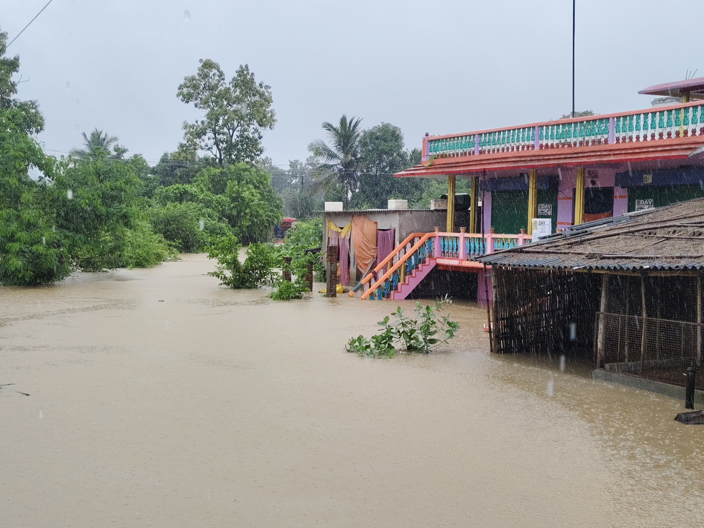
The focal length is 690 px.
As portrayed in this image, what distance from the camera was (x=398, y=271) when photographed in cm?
1997

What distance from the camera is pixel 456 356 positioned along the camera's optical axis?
39.2 ft

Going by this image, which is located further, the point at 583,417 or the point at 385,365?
the point at 385,365

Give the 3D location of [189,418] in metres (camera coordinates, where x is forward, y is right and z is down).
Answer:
(8.15, -1.93, 1.83)

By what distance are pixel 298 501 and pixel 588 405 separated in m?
4.69

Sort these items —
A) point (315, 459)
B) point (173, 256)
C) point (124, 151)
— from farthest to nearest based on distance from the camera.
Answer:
point (124, 151) > point (173, 256) > point (315, 459)

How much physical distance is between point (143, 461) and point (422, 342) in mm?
6740

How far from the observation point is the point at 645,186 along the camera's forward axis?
55.2ft

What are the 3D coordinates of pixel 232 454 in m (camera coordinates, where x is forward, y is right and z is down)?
(6.86, -1.19, 1.91)

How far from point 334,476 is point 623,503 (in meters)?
2.51

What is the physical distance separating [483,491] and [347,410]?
282 cm

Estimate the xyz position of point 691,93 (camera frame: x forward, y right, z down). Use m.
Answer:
(17.83, 8.83, -4.43)

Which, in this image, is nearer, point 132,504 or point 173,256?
point 132,504

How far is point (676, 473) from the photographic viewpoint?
6.46 m

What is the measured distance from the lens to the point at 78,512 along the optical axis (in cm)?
550

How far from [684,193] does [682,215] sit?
5.39 m

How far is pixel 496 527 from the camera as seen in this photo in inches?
210

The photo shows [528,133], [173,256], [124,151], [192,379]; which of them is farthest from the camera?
[124,151]

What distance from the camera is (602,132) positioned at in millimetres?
15914

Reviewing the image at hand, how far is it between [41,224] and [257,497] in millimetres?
18875

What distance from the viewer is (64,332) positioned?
45.6 ft

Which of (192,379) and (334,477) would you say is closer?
(334,477)

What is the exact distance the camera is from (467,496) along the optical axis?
233 inches
